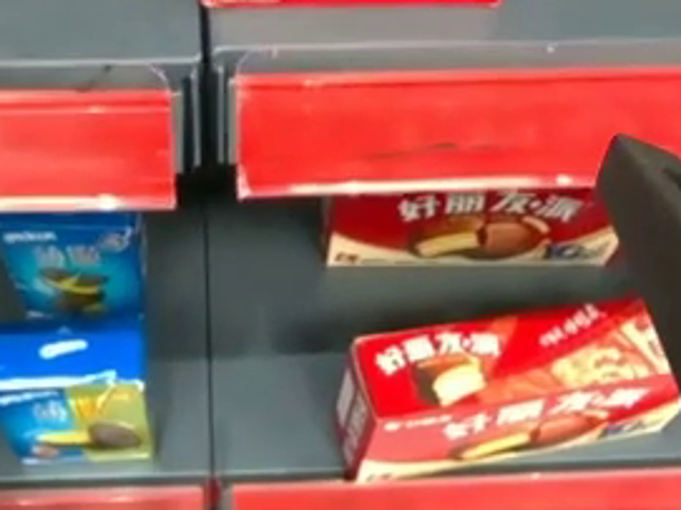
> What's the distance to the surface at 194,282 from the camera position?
26.5 in
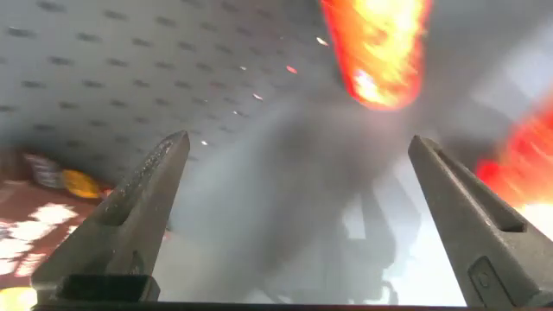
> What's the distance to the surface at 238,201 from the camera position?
11.3 in
